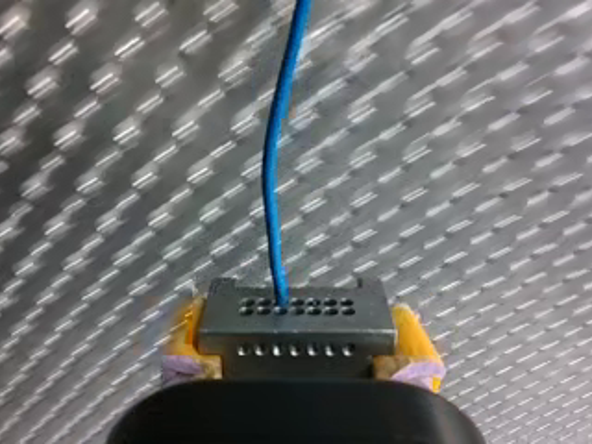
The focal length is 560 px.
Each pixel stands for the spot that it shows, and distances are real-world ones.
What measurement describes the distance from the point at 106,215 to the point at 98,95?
5.1 cm

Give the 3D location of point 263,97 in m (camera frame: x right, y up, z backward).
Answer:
(-0.010, 0.040, -0.180)

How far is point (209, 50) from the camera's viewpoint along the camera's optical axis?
16.8 cm

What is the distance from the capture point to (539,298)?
264 mm

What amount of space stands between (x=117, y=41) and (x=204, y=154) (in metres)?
0.046

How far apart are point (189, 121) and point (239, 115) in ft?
0.054

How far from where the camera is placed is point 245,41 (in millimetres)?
167

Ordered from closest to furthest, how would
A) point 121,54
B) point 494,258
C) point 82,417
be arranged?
point 121,54 < point 494,258 < point 82,417

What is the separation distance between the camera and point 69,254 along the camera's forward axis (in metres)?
0.220

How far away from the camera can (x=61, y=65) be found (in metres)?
0.168

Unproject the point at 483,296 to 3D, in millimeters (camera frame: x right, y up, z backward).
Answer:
(88, -35, -260)

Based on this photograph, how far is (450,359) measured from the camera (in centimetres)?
29.4

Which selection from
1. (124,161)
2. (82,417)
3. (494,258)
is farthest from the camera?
(82,417)

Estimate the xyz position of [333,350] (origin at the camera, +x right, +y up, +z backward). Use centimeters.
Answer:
(0.9, -3.0, -12.8)

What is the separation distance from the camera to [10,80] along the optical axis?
169mm

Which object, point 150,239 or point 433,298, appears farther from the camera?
point 433,298

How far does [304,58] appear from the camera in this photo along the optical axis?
0.172 meters

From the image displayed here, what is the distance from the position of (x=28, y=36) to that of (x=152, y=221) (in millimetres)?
76

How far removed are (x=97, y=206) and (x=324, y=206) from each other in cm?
8.5

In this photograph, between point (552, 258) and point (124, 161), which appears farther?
point (552, 258)

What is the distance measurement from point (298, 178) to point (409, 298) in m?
0.090

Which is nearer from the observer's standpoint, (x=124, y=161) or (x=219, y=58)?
(x=219, y=58)

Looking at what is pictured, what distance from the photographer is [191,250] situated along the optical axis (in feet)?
0.736
